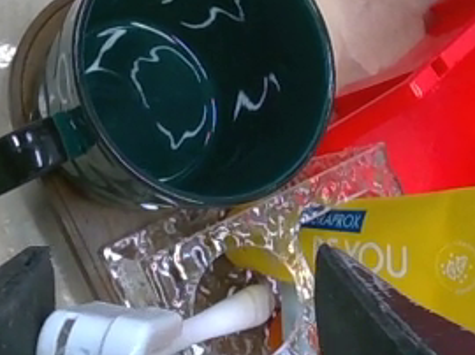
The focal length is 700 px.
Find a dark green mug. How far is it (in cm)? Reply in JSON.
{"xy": [189, 76], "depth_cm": 28.8}
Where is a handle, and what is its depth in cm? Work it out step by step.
Position in the image: (60, 137)
Endpoints: (18, 131), (41, 176)
Size in the image = √((41 - 18)² + (176 - 131)²) = 51 px
True size ≈ 1.5 cm
Depth = focal length · true size / size in the image = 700 · 1.5 / 51 = 20.6 cm
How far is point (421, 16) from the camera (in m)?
0.387
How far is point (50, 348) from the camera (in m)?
0.132
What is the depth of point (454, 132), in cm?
38.6
